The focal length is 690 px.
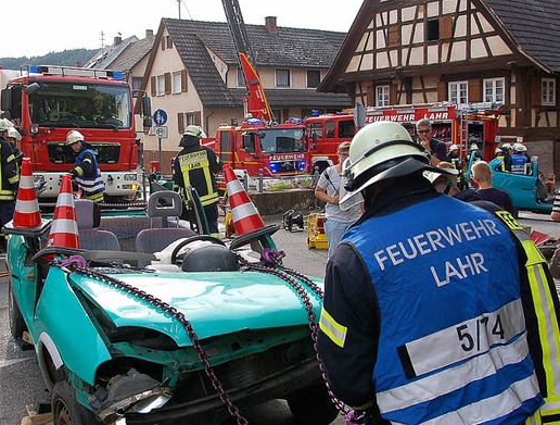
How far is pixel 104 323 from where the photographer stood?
3.36 metres

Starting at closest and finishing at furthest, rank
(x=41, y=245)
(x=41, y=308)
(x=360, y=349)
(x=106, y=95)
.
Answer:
1. (x=360, y=349)
2. (x=41, y=308)
3. (x=41, y=245)
4. (x=106, y=95)

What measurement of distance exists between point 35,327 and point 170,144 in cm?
3850

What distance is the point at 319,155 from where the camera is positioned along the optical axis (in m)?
22.6

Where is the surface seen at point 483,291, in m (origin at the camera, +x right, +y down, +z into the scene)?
(0.61, 0.24, 2.05)

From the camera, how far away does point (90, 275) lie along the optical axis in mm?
3883

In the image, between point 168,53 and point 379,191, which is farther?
point 168,53

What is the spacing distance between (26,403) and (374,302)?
143 inches

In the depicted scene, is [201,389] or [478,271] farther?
[201,389]

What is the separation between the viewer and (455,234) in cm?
209

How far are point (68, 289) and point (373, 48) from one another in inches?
1064

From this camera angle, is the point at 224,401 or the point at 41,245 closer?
the point at 224,401

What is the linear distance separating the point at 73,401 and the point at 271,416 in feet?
5.10

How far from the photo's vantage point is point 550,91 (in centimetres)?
2516

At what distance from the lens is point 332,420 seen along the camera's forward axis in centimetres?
424

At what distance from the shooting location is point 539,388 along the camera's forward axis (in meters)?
2.22

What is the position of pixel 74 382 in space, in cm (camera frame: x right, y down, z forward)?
(-101, 83, 344)

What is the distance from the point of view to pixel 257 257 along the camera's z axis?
16.6 feet

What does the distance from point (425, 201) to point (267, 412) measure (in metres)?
2.90

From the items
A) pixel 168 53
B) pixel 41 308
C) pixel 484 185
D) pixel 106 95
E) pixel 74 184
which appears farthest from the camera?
pixel 168 53

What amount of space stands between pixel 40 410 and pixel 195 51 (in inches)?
1488

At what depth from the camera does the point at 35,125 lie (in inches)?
516

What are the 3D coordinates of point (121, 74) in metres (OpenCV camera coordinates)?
(-3.29, -2.85, 14.48)
